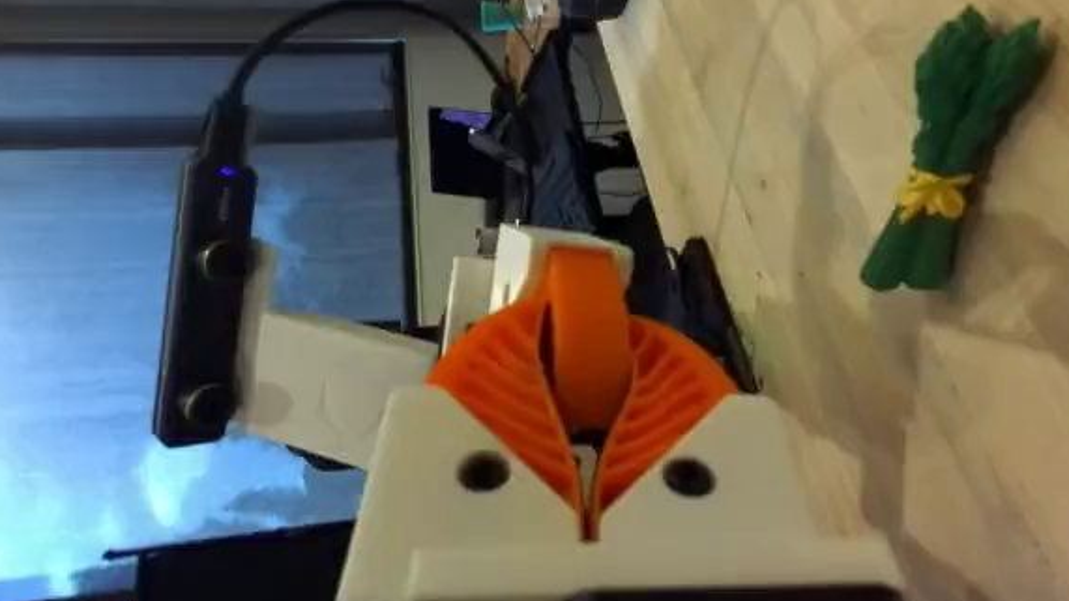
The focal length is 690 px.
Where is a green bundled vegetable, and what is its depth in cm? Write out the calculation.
Pixel: (976, 68)
Endpoints: (879, 289), (993, 36)
Span in pixels = sqrt((993 - 879)**2 + (289 - 36)**2) = 277 px
Actual span ~ 9.1 cm
Distance from the camera = focal length * actual span / span in pixels = 690 * 9.1 / 277 = 22.7 cm
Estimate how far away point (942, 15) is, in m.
0.254
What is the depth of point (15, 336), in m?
1.809
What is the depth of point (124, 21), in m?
2.265
